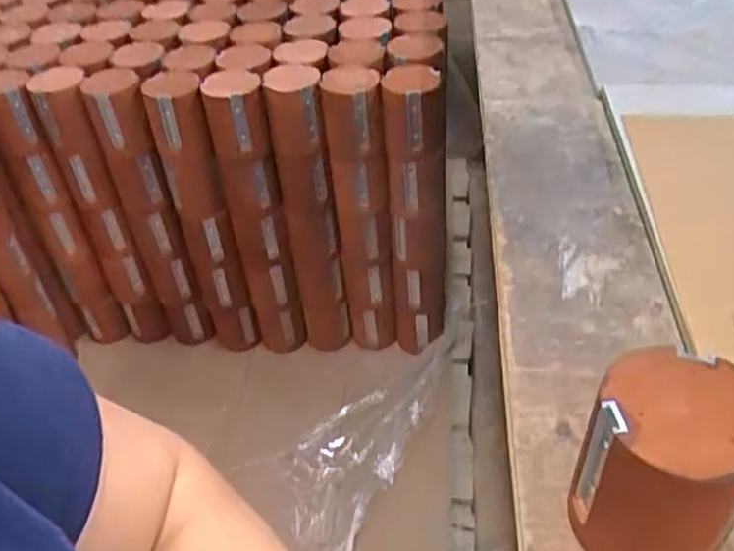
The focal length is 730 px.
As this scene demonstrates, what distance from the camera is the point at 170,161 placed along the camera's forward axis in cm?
95.7

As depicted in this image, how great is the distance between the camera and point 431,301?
104.9 centimetres

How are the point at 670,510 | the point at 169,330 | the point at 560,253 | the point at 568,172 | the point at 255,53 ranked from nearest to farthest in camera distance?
1. the point at 670,510
2. the point at 560,253
3. the point at 568,172
4. the point at 255,53
5. the point at 169,330

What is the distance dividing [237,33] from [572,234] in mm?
494

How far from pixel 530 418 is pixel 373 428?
62.3 centimetres

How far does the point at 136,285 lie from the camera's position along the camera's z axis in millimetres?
1116

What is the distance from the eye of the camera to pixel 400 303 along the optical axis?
1.061m

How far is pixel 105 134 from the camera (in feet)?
3.100

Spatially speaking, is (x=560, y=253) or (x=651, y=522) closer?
(x=651, y=522)

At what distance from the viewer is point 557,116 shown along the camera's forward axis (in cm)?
66.8

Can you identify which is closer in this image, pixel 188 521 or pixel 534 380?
pixel 188 521

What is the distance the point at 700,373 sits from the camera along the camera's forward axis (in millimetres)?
341

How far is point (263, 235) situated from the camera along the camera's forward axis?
3.311 feet

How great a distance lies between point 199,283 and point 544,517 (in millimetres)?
798

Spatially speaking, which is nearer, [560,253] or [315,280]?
[560,253]

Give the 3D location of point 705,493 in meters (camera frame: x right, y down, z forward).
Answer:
(0.150, 0.097, 0.321)

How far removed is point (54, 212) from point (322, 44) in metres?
0.473

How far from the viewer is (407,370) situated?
110.7 cm

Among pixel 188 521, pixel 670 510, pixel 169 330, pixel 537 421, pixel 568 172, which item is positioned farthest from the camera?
pixel 169 330

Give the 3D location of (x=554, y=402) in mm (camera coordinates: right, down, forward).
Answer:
(116, 78, 449)

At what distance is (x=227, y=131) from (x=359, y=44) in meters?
0.189

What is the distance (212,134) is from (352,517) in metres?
0.518

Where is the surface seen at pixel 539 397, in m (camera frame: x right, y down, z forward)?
(0.108, 0.076, 0.455)
